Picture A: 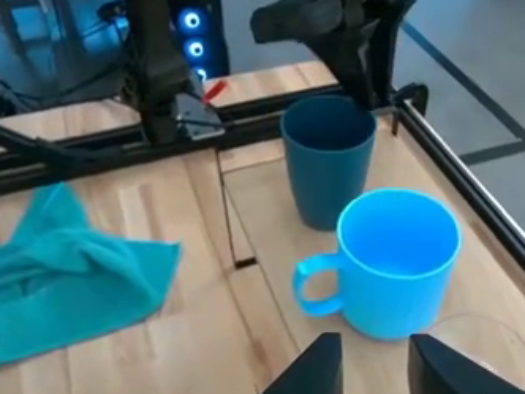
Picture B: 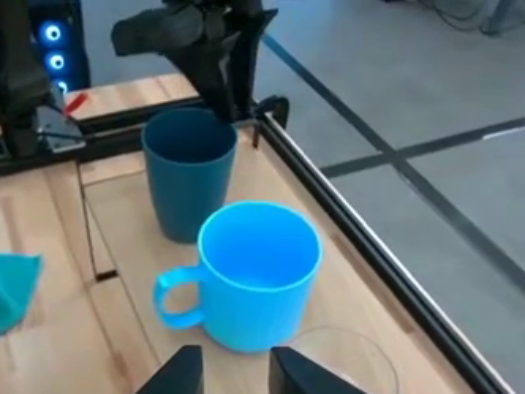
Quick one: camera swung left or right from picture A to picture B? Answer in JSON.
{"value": "right"}

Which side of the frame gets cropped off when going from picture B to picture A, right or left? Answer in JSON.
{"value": "right"}

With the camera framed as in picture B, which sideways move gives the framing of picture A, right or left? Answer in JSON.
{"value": "left"}

